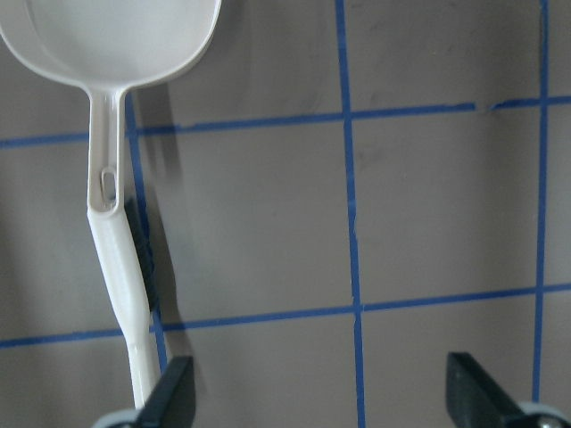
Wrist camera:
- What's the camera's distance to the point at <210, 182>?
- 47.7 cm
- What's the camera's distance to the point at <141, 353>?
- 44.0 cm
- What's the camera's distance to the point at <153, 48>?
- 44.7 cm
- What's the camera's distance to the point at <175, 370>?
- 13.2 cm
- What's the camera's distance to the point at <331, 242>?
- 49.9 cm
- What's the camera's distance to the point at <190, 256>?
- 49.0 cm
